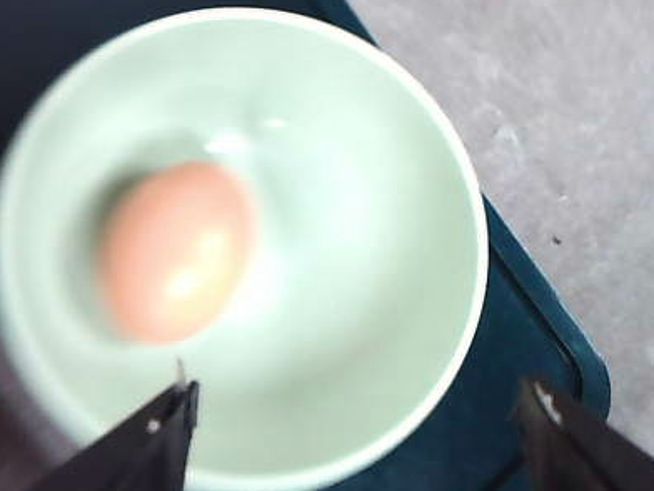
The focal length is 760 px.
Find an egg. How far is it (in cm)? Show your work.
Location: (182, 229)
Edges: (177, 166), (177, 339)
Size in pixels = 339 − 166 = 173 px
True size ≈ 5.7 cm
Distance from the camera = focal length × true size / size in pixels = 760 × 5.7 / 173 = 25.0 cm
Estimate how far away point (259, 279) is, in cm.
26.7
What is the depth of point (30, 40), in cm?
25.8
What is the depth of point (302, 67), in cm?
23.6
